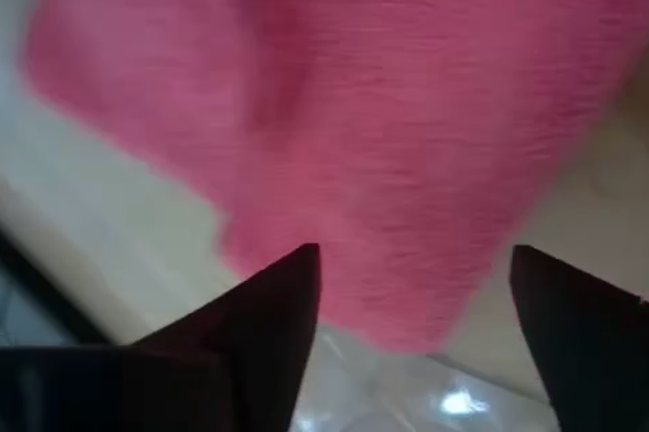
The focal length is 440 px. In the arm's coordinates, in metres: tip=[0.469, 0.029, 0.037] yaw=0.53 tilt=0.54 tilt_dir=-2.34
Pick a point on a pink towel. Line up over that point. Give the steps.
Pink towel: at (354, 122)
Spot straight below the gripper: (475, 208)
Gap right in the image ≈ -0.042 m
Gap up in the image ≈ 0.023 m
Image right, in the arm's axes = (cos(yaw), sin(yaw)) = (cos(0.53), sin(0.53)) = (0.863, 0.506)
Image up, in the arm's axes = (-sin(yaw), cos(yaw)) = (-0.506, 0.863)
Move = gap right × image right + gap up × image up = -0.042 × (0.863, 0.506) + 0.023 × (-0.506, 0.863) = (-0.048, -0.001) m
Goal = tip + move = (0.469, 0.029) + (-0.048, -0.001) = (0.421, 0.028) m
Length of the move = √((-0.048)² + (-0.001)²) = 0.048 m
Lined up before the move (within 0.02 m)? 0.048 ≥ 0.02, so no
